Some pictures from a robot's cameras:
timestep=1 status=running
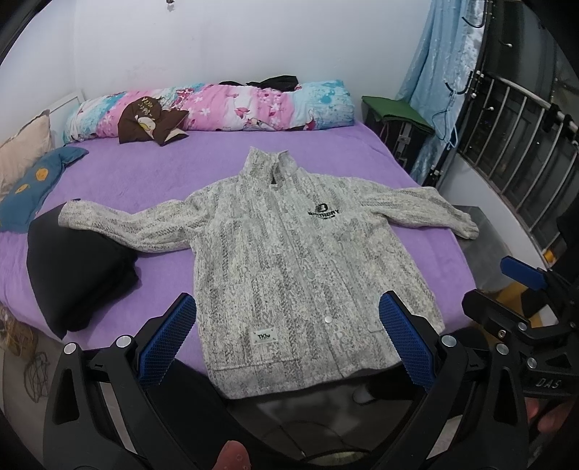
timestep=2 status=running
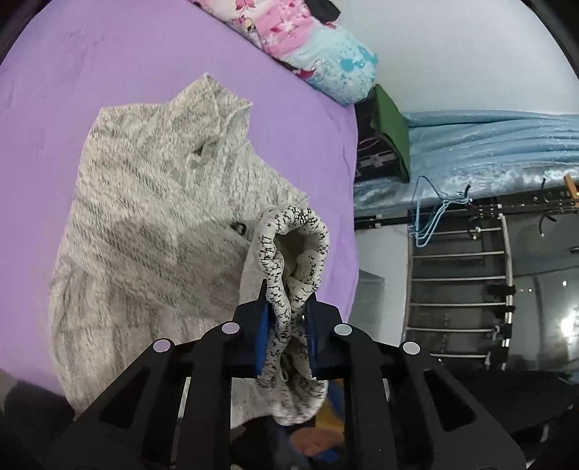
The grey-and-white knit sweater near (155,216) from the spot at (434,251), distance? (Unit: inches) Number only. 48.4
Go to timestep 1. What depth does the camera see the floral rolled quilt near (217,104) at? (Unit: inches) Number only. 39.5
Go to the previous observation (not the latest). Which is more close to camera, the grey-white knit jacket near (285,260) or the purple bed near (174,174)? grey-white knit jacket
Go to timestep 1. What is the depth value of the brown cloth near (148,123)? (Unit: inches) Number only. 36.0
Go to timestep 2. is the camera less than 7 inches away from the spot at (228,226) No.
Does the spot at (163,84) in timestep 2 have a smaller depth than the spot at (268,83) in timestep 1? Yes.
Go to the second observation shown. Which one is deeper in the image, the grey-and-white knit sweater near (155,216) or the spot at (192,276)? spot at (192,276)
